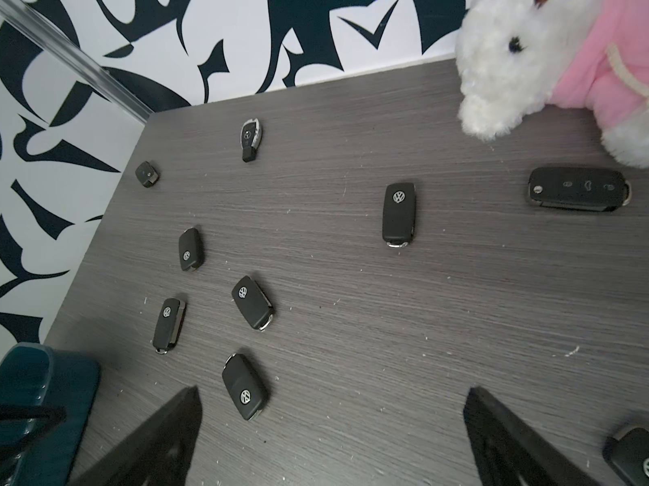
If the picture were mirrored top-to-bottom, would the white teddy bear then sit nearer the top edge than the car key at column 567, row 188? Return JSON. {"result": "no"}
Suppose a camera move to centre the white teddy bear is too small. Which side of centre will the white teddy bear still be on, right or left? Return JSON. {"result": "right"}
